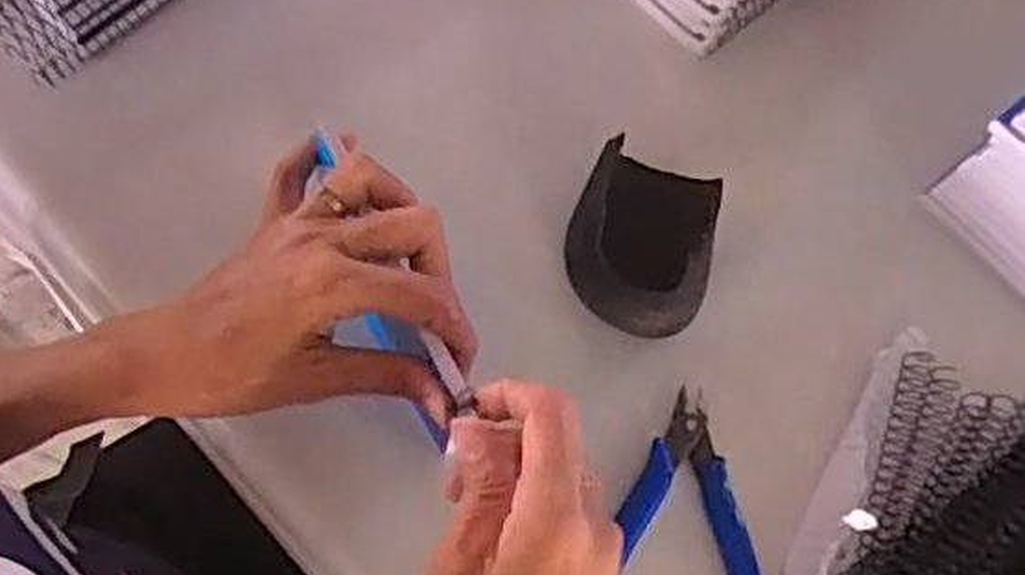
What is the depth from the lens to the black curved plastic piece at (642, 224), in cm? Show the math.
Edge pixels: (717, 177), (642, 339)
Physical size across the line of sight ≈ 8.3 cm
Size in the image = sqrt((717 - 642)^2 + (339 - 177)^2) = 179 px
Focal length ≈ 1030 px
Distance from the camera = focal length * physical size / size in the image = 1030 * 8.3 / 179 = 47.8 cm
